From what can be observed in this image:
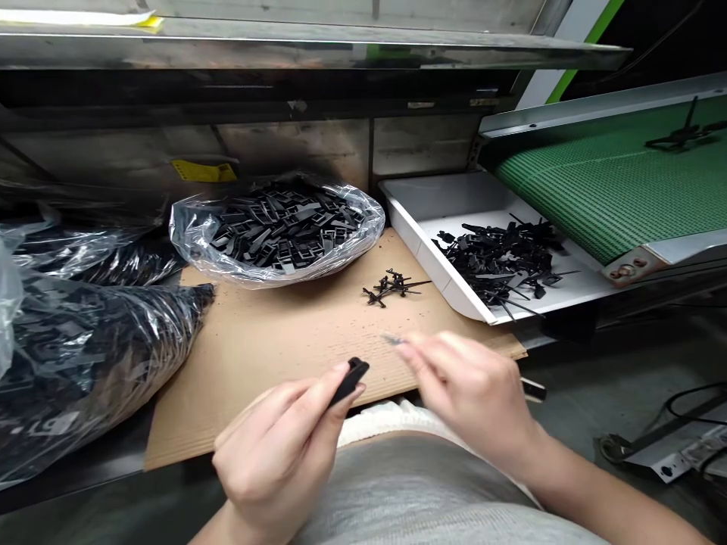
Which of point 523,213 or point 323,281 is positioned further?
point 523,213

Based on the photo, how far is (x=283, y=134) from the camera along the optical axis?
428 millimetres

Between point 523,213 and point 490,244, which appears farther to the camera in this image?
point 523,213

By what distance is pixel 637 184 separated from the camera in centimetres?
34.1

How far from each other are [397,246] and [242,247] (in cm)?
32.4

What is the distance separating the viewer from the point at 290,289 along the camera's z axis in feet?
1.569

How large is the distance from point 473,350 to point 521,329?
33.2 cm

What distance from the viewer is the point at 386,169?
544 mm

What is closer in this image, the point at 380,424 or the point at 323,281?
the point at 380,424

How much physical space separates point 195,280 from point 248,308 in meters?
0.140

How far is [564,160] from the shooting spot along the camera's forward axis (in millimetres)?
410

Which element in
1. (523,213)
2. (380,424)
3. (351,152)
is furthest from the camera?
(523,213)

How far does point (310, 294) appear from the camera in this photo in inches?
18.44

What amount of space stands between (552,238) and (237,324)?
2.292 feet

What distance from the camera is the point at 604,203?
0.330m

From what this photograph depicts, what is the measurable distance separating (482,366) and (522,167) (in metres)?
0.485

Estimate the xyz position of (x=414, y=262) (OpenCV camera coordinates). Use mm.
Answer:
(112, -28, 517)

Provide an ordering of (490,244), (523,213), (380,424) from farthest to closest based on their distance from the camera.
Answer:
(523,213)
(490,244)
(380,424)

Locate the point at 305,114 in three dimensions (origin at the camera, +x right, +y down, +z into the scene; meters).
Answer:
(-0.095, -0.348, 0.403)

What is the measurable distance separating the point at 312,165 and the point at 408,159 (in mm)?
215

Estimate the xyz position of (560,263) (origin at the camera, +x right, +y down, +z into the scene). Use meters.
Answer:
(0.452, -0.027, 0.528)

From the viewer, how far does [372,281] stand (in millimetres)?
479

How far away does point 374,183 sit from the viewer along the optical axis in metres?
0.563
